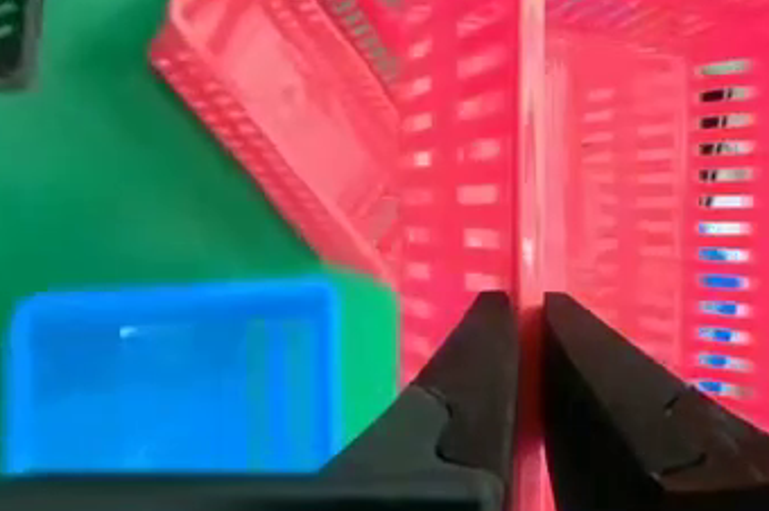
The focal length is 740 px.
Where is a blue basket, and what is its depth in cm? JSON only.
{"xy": [166, 380], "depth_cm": 28.7}
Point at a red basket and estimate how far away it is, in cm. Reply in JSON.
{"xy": [272, 53], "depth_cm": 33.1}
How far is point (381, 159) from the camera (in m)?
0.372
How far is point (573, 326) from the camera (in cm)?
9.1
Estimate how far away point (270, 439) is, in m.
0.313
